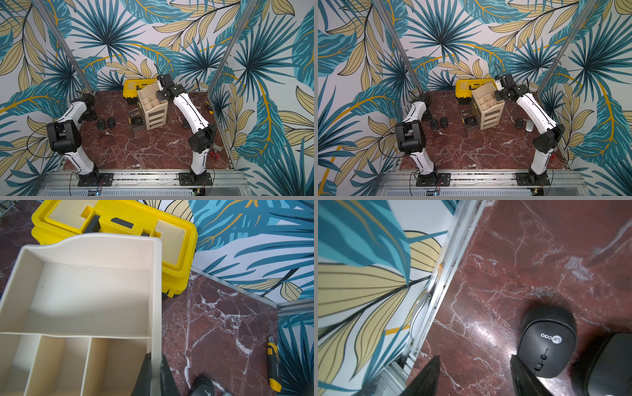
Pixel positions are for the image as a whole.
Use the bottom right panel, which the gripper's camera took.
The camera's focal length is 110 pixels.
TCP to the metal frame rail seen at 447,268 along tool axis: 0.145 meters
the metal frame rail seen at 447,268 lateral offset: left: 0.051 meters
